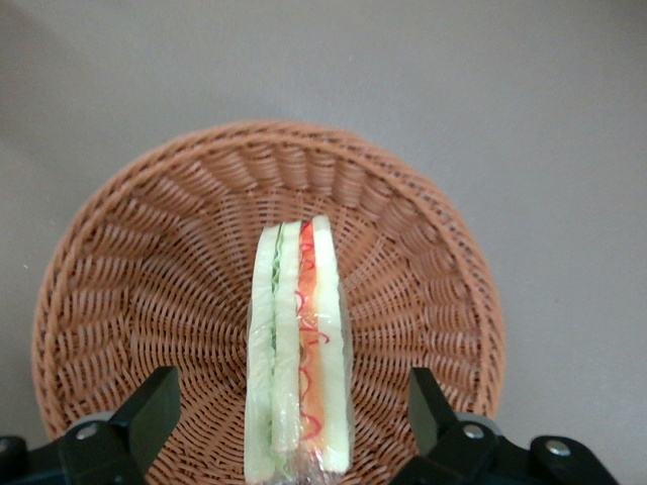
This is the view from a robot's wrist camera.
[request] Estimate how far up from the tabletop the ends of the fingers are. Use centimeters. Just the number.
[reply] 13.4
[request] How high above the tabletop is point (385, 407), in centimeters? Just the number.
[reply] 1.5
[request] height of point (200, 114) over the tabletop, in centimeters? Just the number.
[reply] 0.0
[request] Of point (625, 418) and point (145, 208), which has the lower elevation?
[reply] point (625, 418)
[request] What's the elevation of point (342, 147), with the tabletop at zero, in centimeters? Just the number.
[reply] 5.6
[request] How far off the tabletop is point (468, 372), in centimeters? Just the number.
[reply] 4.9
